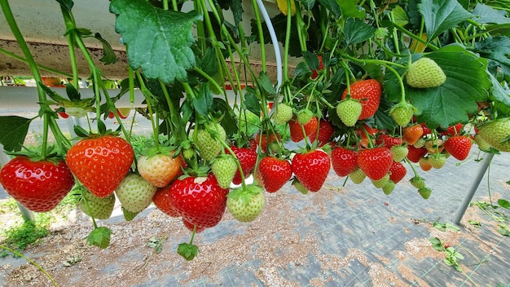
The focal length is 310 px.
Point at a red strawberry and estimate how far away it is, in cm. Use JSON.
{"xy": [100, 163], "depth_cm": 20.3}
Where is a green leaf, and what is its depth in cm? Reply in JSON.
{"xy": [453, 89], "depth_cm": 26.6}
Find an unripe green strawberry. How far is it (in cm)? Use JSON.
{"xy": [135, 192], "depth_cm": 22.2}
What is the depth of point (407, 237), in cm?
160.8
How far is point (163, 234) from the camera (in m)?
1.598
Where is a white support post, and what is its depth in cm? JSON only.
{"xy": [472, 188], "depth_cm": 165.2}
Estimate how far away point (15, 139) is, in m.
0.240
